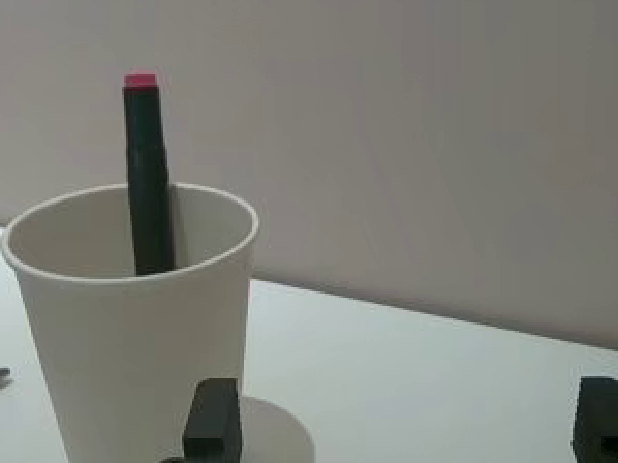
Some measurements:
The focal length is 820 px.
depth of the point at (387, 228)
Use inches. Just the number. 18.1
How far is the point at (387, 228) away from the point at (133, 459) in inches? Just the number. 8.5
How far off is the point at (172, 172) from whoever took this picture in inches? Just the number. 19.9
